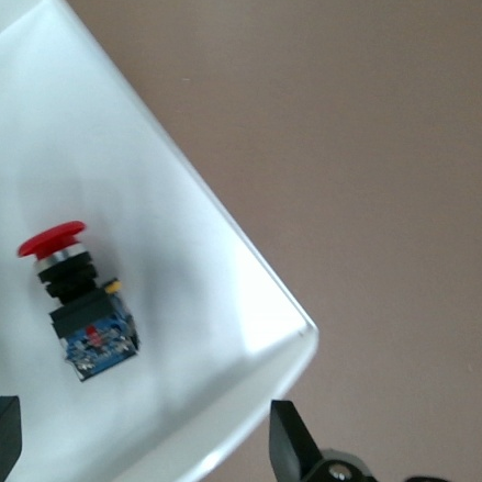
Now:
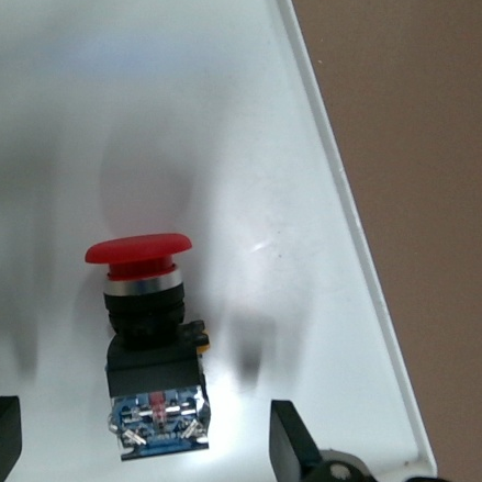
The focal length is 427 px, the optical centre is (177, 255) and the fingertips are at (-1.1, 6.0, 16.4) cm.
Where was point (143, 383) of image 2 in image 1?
[77, 322]
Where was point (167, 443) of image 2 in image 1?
[107, 359]
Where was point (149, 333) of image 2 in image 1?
[71, 288]
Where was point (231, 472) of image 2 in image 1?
[165, 367]
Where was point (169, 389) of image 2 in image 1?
[96, 321]
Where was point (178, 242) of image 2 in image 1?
[75, 225]
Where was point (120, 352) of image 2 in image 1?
[57, 308]
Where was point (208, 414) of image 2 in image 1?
[129, 331]
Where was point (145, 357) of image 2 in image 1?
[73, 304]
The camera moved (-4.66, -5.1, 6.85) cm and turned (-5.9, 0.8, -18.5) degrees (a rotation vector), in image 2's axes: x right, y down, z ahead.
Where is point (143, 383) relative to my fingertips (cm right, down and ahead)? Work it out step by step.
In image 1: (77, 322)
Lens distortion: small
Without the rotation = (77, 322) rotated by (5.9, -0.8, 18.5) degrees = (62, 243)
Parallax in y = 243 - 383 = -140 px
Pixels from centre = 243 - 255 = -12 px
Depth = (focal length · move down - pixels from centre · move ahead) / parallax = (427 · (-5.1) - (-12) · 6.85) / (-140) = (-2177.7 - (-82.2)) / (-140) = -2095.5 / (-140) = 15.0 cm
Right of the camera = (x - centre x) · depth / focal length = (143 - 177) · 15.0 / 427 = -1.2 cm
Down from the camera = (y - centre y) · depth / focal length = (383 - 255) · 15.0 / 427 = 4.5 cm
Offset = (right, down, depth) - fingertips = (-1.2, 4.5, 15.0) - (-1.1, 6.0, 16.4) = (-0.1, -1.5, -1.4) cm
Would closing now pinch that exact spot? maybe
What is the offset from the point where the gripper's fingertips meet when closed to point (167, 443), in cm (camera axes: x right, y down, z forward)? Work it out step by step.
In image 1: (107, 359)
Lens distortion: small
Without the rotation = (107, 359) rotated by (5.9, -0.8, 18.5) degrees = (80, 286)
Parallax in y = 286 - 443 = -157 px
Pixels from centre = 286 - 255 = 31 px
Depth = (focal length · move down - pixels from centre · move ahead) / parallax = (427 · (-5.1) - 31 · 6.85) / (-157) = (-2177.7 - 212.35) / (-157) = -2390.05 / (-157) = 15.2 cm
Right of the camera = (x - centre x) · depth / focal length = (167 - 177) · 15.2 / 427 = -0.4 cm
Down from the camera = (y - centre y) · depth / focal length = (443 - 255) · 15.2 / 427 = 6.7 cm
Offset = (right, down, depth) - fingertips = (-0.4, 6.7, 15.2) - (-1.1, 6.0, 16.4) = (0.7, 0.7, -1.2) cm
Would closing now pinch that exact spot? yes
